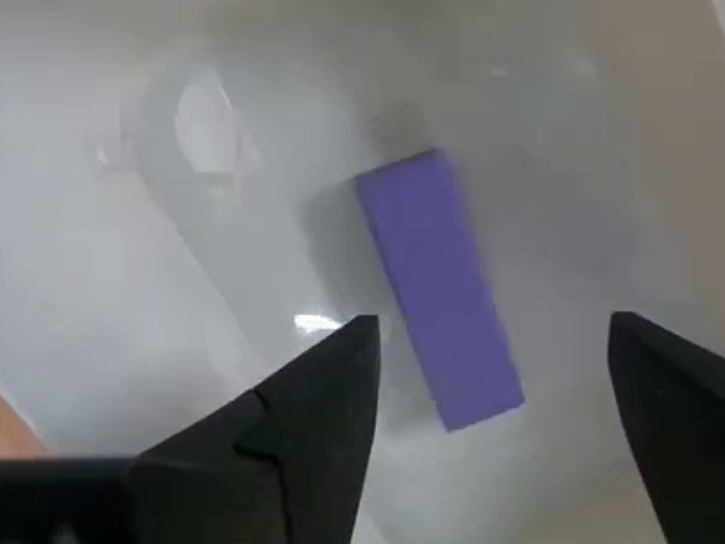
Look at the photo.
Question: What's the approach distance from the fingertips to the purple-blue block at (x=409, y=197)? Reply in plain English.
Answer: To be level with the purple-blue block, the gripper must still advance 0.052 meters.

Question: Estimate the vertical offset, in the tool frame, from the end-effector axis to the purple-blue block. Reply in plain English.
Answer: On the wrist cam picture, the purple-blue block is away from where the fingers aim, vertically, by 0.012 meters up.

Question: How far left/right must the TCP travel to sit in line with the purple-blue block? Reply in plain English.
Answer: The left/right displacement of the purple-blue block relative to the tool tip is 0.020 meters left.

